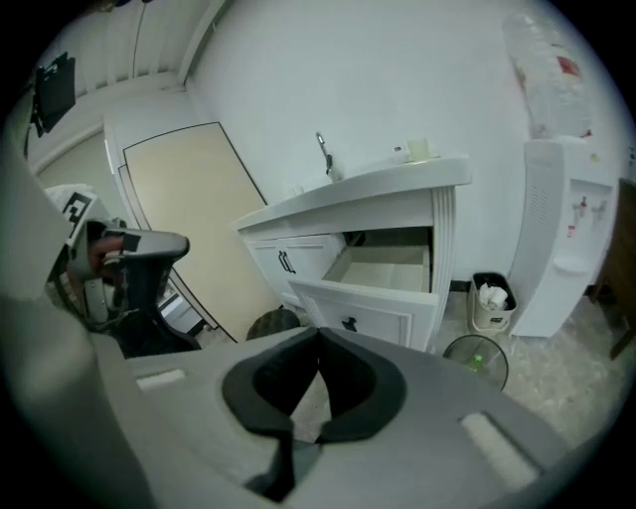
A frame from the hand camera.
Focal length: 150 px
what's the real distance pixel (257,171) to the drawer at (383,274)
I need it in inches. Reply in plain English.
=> The straight-line distance between pixel (257,171) and the drawer at (383,274) is 49.1 inches.
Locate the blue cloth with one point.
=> This photo doesn't show any blue cloth.
